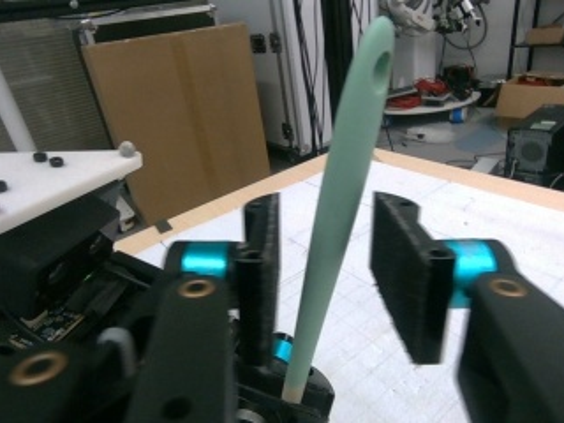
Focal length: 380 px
Q: Which has the larger depth value, the spot at pixel (59, 129) or the spot at pixel (441, 78)?
A: The spot at pixel (441, 78).
Q: What depth would a depth sensor at the camera report for the spot at pixel (251, 145) (feet)?
A: Approximately 6.8ft.
Q: Compute the depth of the spot at pixel (154, 152) in camera coordinates. Answer in feet.
A: Approximately 6.0ft.
Q: How far back from the lens is the spot at pixel (207, 143) (feet)?
A: Approximately 6.3ft.
Q: How far off is the spot at pixel (11, 37) from whoever took this picture (feet)?
A: Approximately 6.2ft.
